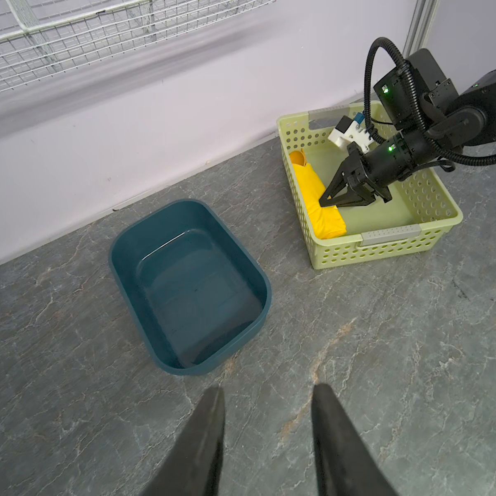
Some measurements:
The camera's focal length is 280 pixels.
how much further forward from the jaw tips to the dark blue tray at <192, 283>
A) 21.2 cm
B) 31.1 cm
B) 31.1 cm
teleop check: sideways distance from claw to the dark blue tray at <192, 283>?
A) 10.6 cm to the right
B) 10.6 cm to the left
B) 10.6 cm to the left
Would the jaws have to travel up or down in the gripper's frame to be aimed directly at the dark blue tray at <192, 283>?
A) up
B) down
B) down
